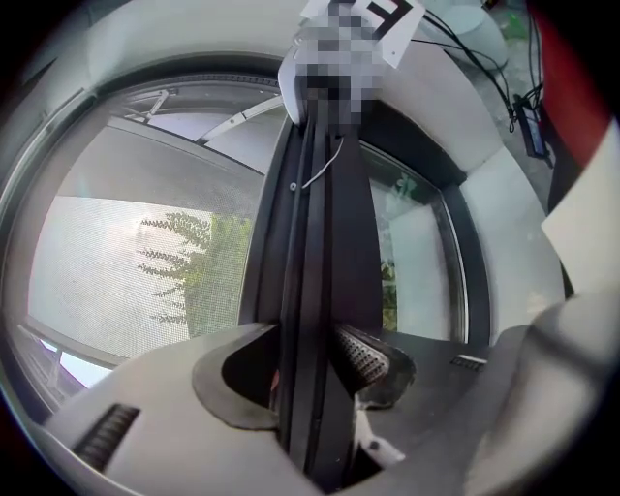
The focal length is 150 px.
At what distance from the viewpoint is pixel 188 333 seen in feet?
0.964

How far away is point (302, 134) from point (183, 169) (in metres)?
0.478

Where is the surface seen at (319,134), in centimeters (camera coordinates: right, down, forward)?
(1.3, -13.5, 14.6)

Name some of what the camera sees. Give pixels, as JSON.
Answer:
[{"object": "dark rail", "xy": [325, 253]}]

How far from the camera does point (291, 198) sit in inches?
4.77

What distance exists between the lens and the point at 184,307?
30.7 centimetres

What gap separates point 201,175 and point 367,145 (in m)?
0.544

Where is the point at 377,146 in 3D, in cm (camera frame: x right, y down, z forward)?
(21.3, -31.6, 37.3)

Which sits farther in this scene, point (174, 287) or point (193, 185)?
point (193, 185)

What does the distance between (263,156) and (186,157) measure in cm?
28.0

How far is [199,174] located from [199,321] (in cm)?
45.8

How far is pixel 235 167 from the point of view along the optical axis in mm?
454

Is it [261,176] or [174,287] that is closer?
[174,287]

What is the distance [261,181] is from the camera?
0.520 m

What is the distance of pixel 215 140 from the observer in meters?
0.365

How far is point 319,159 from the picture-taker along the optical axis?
13.6 cm

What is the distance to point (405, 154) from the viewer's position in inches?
15.06
